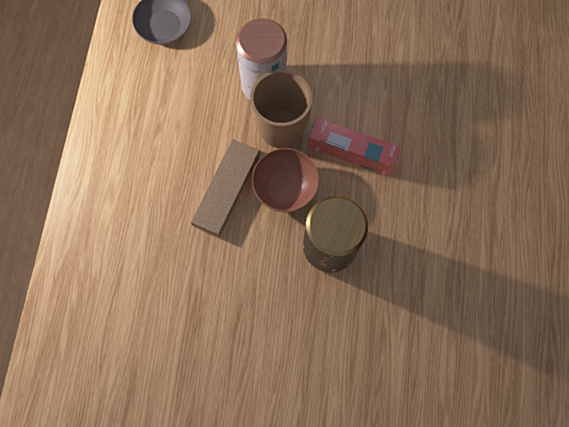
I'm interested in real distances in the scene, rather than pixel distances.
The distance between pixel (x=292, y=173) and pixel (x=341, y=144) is 8.0 cm.
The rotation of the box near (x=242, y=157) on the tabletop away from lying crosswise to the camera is 66 degrees.
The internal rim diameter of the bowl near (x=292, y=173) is 8.7 cm.
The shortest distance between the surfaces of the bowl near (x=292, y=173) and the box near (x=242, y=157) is 1.3 cm.
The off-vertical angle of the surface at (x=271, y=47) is 90 degrees.
